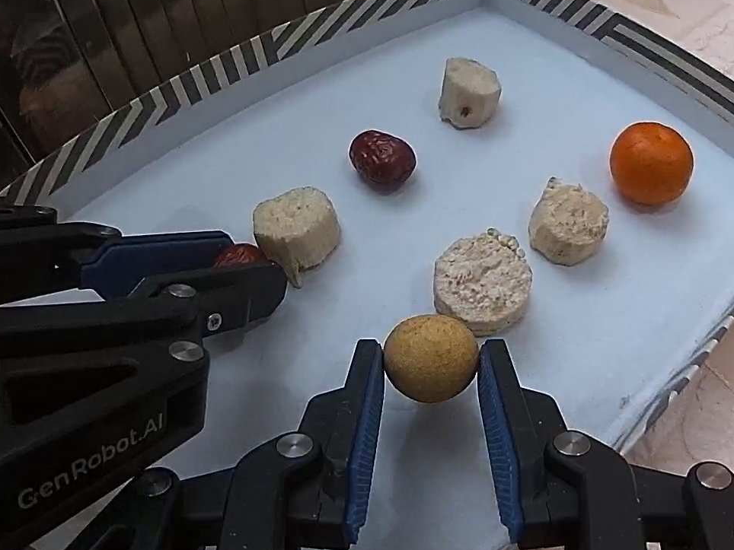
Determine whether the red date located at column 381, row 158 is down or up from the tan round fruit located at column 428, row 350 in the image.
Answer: up
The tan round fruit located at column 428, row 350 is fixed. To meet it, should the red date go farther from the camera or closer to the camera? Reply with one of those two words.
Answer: closer
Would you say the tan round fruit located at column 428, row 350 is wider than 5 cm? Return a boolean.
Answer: false
